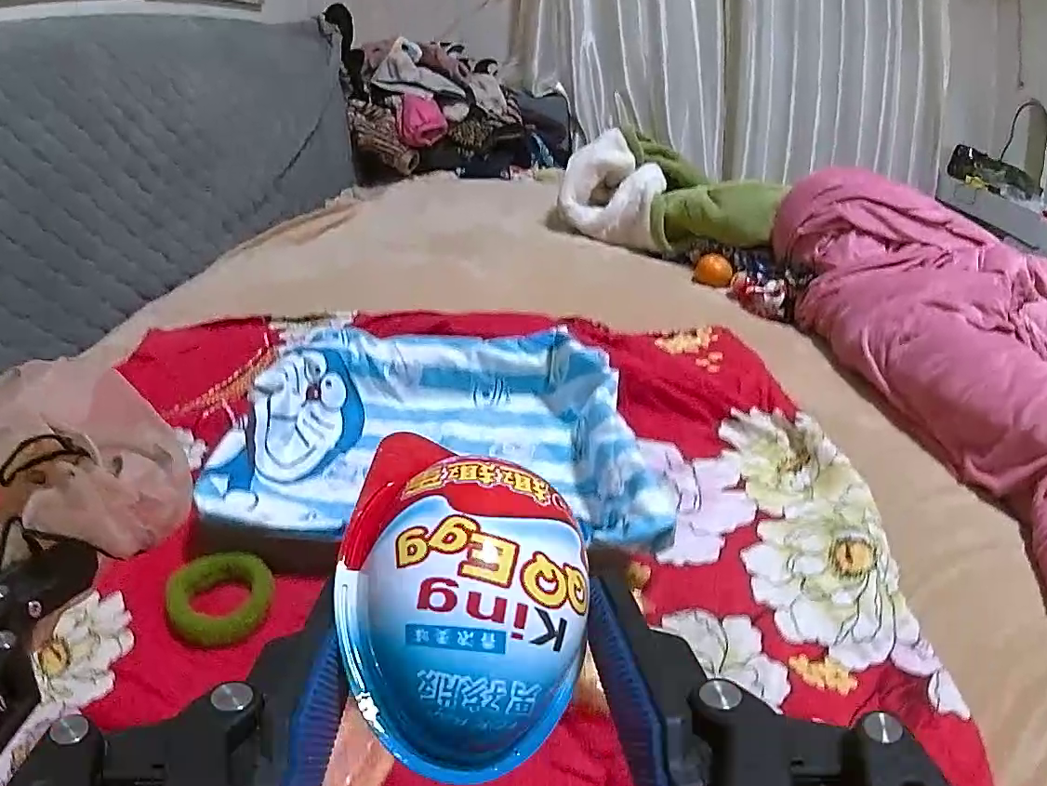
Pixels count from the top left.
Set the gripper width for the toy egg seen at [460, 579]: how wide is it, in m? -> approx. 0.047 metres
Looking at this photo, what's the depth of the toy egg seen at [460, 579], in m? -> approx. 0.090 metres
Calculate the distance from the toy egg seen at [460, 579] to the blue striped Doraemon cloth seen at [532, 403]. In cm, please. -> approx. 45.7 centimetres
